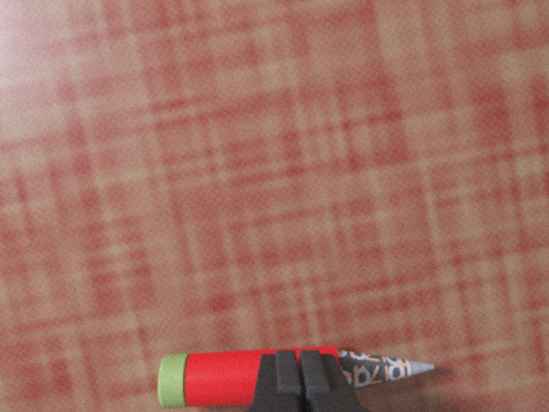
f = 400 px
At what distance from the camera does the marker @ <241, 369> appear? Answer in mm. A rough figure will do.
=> ~124 millimeters
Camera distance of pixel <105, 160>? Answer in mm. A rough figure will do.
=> ~134 millimeters
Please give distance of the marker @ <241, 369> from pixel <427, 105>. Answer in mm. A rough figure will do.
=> ~106 millimeters
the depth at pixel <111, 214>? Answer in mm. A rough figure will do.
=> ~135 millimeters
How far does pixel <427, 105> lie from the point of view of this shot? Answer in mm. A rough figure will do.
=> ~134 millimeters
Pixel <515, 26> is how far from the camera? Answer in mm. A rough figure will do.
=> ~132 millimeters
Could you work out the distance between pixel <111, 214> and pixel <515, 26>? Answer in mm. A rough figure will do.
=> ~149 millimeters
